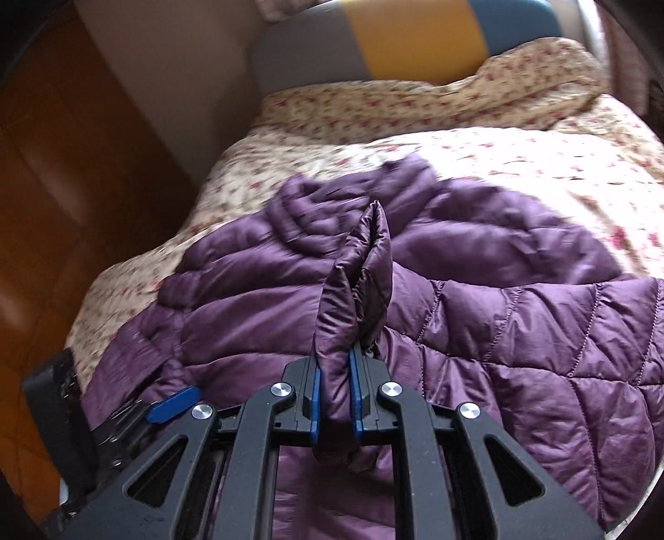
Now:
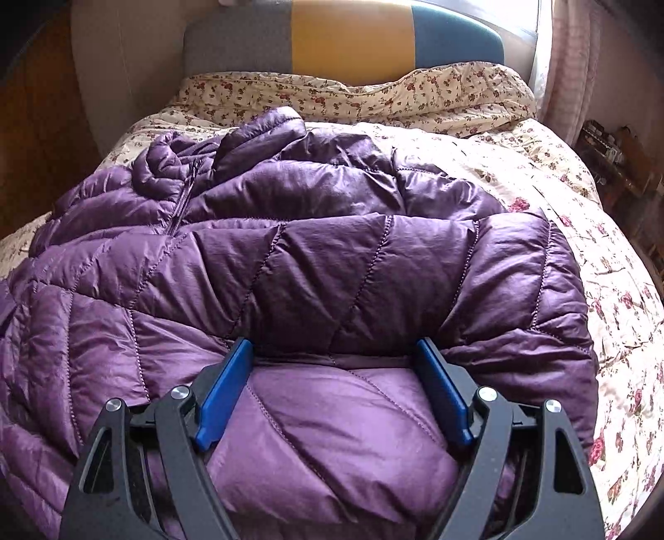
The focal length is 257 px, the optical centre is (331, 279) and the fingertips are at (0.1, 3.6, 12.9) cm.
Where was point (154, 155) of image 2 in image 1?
[295, 210]
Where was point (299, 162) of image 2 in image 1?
[449, 223]
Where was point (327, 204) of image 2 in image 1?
[484, 271]
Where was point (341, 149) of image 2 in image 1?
[479, 205]
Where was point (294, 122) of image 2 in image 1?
[426, 173]
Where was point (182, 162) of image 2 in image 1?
[325, 214]
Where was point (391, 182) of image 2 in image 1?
[527, 242]
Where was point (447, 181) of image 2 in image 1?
[568, 233]
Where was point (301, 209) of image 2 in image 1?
[464, 274]
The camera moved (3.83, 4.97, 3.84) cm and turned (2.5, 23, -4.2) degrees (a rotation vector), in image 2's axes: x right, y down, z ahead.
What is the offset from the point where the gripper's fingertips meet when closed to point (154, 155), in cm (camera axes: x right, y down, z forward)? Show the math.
Same point in image 1: (295, 210)
Lens distortion: too large to triangulate
Estimated depth: about 17.3 cm
Right of the camera: about -16.2 cm
Down from the camera: about -11.4 cm
From the fingertips = (right, down, depth) - fingertips = (-16.2, -11.4, 17.3) - (0.1, 3.6, 12.9) = (-16.3, -15.0, 4.4) cm
Between the fingers? no
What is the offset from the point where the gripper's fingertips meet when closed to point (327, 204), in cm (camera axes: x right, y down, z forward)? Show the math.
Same point in image 1: (484, 271)
Lens distortion: large, but it mostly cancels out here
Without the rotation = (484, 271) rotated by (-2.5, -23, 4.2) degrees = (366, 289)
Parallax in y = 289 - 204 = 85 px
Pixels from centre = 289 - 279 = 10 px
Depth = (focal length * move down - pixels from centre * move ahead) / parallax = (257 * 4.97 - 10 * 3.84) / 85 = (1277.29 - 38.4) / 85 = 1238.89 / 85 = 14.6 cm
Right of the camera = (x - centre x) * depth / focal length = (327 - 331) * 14.6 / 257 = -0.2 cm
Down from the camera = (y - centre y) * depth / focal length = (204 - 279) * 14.6 / 257 = -4.3 cm
From the fingertips = (right, down, depth) - fingertips = (-0.2, -4.3, 14.6) - (0.1, 3.6, 12.9) = (-0.3, -7.9, 1.7) cm
Between the fingers? no
